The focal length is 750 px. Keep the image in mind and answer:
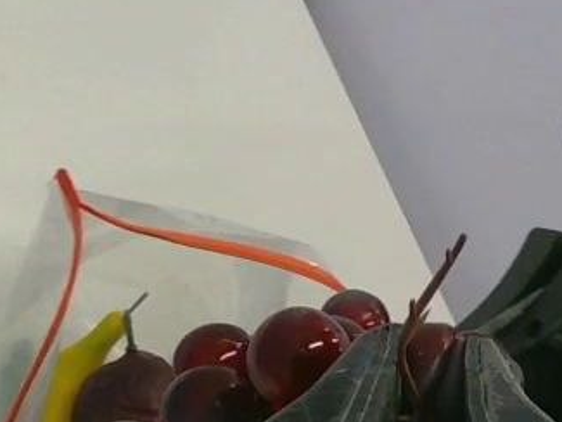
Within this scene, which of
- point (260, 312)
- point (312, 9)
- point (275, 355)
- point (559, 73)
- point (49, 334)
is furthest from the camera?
point (312, 9)

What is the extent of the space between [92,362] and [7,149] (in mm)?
161

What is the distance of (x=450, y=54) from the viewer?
829 mm

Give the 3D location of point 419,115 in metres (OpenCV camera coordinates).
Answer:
(0.157, -0.110, 0.852)

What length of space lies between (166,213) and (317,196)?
195 mm

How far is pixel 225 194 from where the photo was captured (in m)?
0.632

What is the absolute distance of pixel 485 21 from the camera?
806 mm

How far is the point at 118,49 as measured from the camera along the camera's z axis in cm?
62.2

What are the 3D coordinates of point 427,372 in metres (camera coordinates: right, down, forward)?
(0.025, 0.027, 0.124)

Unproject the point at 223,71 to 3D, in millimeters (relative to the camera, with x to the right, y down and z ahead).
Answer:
(-47, -124, 714)

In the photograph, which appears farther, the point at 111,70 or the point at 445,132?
the point at 445,132

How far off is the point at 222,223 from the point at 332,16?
0.405 m

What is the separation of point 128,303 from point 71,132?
0.123m

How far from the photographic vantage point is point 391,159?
87.3 centimetres

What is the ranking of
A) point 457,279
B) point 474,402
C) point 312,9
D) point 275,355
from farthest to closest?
1. point 312,9
2. point 457,279
3. point 275,355
4. point 474,402

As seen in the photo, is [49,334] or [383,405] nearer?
[383,405]

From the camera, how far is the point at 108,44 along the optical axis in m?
0.616

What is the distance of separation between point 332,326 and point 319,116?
66.6 centimetres

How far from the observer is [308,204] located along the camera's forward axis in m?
0.711

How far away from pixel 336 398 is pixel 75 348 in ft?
1.098

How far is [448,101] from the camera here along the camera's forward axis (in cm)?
83.1

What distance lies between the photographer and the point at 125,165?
1.861 feet
